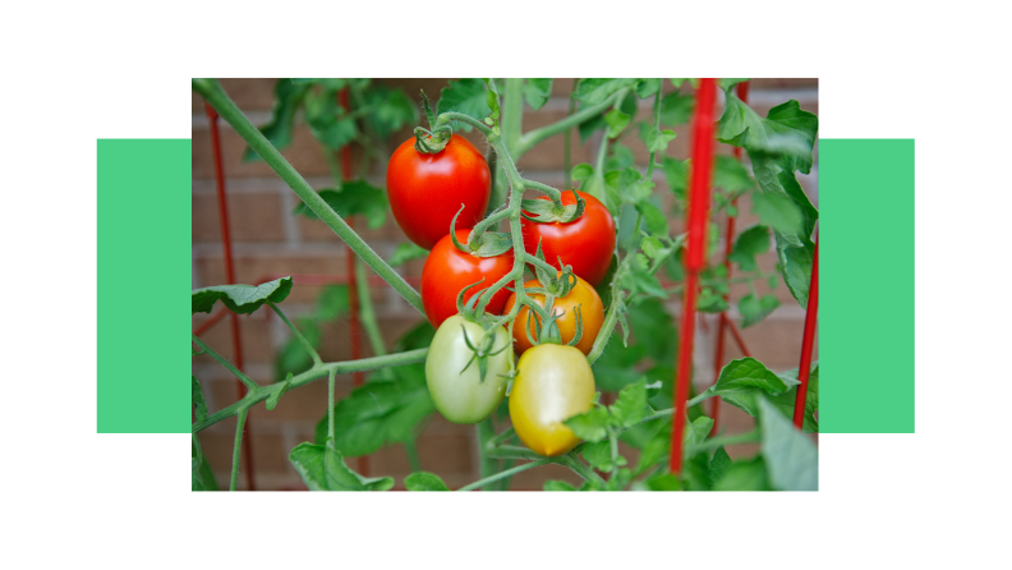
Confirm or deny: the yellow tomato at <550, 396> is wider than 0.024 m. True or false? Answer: true
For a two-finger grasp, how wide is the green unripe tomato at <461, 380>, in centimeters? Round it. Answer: 4 cm
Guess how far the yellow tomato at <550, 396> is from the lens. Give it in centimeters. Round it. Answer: 37 cm
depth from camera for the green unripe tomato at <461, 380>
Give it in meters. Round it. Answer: 0.39 m
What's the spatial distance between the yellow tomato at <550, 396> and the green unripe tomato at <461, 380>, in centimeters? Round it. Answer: 5 cm
